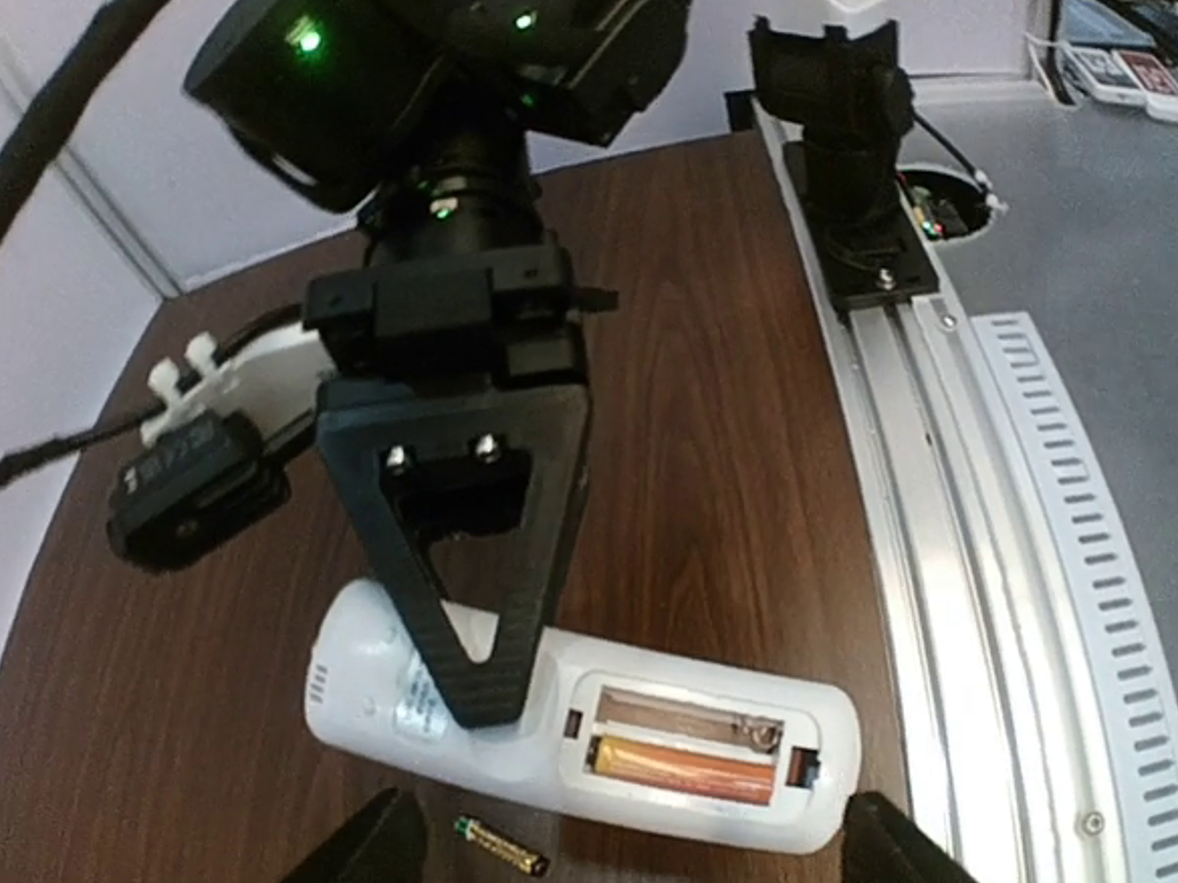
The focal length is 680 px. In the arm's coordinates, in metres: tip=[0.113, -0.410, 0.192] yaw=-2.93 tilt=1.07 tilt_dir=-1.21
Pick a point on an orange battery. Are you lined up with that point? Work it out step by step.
Orange battery: at (632, 761)
Spot straight below the gripper: (746, 873)
Gap right in the picture ≈ -0.013 m
Gap up in the picture ≈ 0.022 m
Picture right, in the arm's axes = (cos(yaw), sin(yaw)) = (cos(-2.93), sin(-2.93)) = (-0.978, -0.210)
Picture up, in the arm's axes = (-sin(yaw), cos(yaw)) = (0.210, -0.978)
Move = gap right × picture right + gap up × picture up = -0.013 × (-0.978, -0.210) + 0.022 × (0.210, -0.978) = (0.017, -0.019) m
Goal = tip + move = (0.113, -0.410) + (0.017, -0.019) = (0.130, -0.429) m
Length of the move = √(0.017² + (-0.019)²) = 0.025 m
Lined up (within 0.02 m)? 0.025 ≥ 0.02, so no
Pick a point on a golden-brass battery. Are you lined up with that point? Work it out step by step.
Golden-brass battery: at (470, 829)
Spot straight below the gripper: (746, 873)
Gap right in the picture ≈ -0.117 m
Gap up in the picture ≈ 0.019 m
Picture right, in the arm's axes = (cos(yaw), sin(yaw)) = (cos(-2.93), sin(-2.93)) = (-0.978, -0.210)
Picture up, in the arm's axes = (-sin(yaw), cos(yaw)) = (0.210, -0.978)
Move = gap right × picture right + gap up × picture up = -0.117 × (-0.978, -0.210) + 0.019 × (0.210, -0.978) = (0.118, 0.006) m
Goal = tip + move = (0.113, -0.410) + (0.118, 0.006) = (0.231, -0.404) m
Length of the move = √(0.118² + 0.006²) = 0.118 m
Lined up (within 0.02 m)? 0.118 ≥ 0.02, so no
